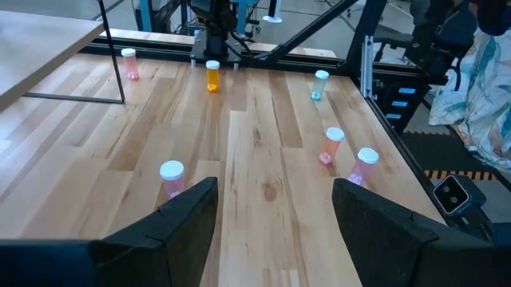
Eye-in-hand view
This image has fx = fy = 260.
camera depth of the white cap at pixel <172, 167> ... 31 centimetres
sideways offset of the white cap at pixel <172, 167> from fingertips ... left 11 centimetres
